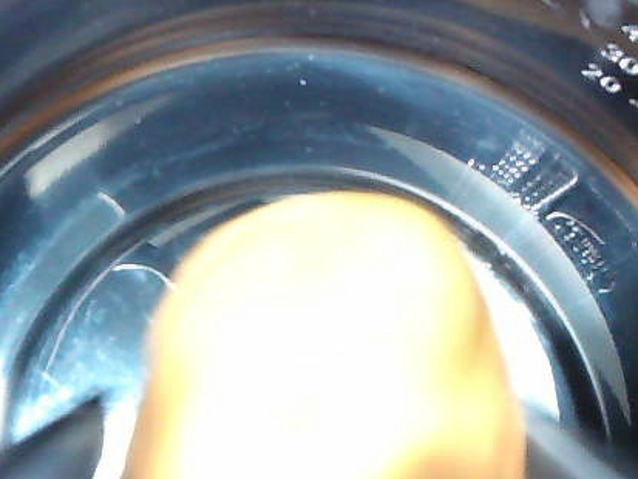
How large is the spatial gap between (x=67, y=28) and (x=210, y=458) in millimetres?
77

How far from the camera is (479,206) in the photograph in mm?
163

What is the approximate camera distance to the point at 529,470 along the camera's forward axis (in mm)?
124

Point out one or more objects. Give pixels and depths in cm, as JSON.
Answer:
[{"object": "potato", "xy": [319, 433], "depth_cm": 9.2}]

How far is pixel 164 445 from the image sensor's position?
9.7 centimetres

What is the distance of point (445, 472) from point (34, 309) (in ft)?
0.358

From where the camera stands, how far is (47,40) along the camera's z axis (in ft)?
0.399

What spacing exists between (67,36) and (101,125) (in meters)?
0.027

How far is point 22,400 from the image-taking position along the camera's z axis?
16.5cm

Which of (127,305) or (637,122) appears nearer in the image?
(637,122)

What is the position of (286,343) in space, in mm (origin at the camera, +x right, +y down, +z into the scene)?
(-5, 15, 98)

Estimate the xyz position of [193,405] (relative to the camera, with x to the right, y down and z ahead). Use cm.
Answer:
(-1.8, 2.3, 9.7)

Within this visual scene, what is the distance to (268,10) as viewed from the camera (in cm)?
13.0

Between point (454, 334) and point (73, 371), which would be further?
point (73, 371)

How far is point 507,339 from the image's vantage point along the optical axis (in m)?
0.172

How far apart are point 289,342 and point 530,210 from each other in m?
0.082

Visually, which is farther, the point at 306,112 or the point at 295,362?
the point at 306,112

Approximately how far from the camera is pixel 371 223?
0.360 feet
